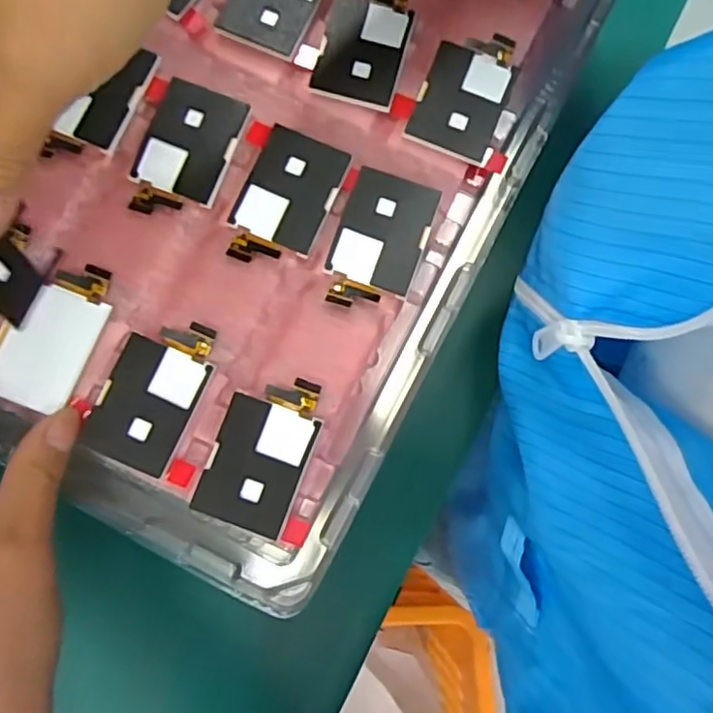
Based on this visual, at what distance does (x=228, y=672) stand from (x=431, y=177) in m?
0.264

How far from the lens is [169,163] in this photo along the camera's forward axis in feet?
0.841

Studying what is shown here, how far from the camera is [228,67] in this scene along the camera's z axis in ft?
0.888

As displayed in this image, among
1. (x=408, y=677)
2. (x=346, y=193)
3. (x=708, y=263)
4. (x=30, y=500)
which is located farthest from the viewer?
(x=408, y=677)

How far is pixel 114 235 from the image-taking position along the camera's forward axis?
10.09 inches

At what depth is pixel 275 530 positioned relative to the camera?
23.4 centimetres

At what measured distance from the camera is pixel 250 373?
248mm

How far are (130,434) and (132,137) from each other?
0.402ft

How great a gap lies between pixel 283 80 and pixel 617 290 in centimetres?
16.3

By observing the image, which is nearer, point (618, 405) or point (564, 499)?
point (618, 405)

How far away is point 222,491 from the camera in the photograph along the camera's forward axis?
234 mm

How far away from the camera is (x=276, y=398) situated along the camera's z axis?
24.3 centimetres

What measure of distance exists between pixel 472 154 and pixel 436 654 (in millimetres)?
694

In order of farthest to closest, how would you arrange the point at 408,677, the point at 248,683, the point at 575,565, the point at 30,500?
the point at 408,677 → the point at 248,683 → the point at 575,565 → the point at 30,500

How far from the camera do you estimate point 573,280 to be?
22.0cm

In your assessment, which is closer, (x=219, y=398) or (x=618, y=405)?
(x=618, y=405)

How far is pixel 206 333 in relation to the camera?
9.78 inches

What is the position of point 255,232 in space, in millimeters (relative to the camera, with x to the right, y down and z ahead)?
(-40, -49, 253)

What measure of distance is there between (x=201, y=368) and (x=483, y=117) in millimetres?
153

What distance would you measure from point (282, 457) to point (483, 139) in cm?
15.2

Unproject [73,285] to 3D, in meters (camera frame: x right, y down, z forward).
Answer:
(-0.109, -0.027, 0.247)

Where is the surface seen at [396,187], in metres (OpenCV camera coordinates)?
(0.016, -0.068, 0.258)

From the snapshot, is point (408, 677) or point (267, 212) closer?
point (267, 212)
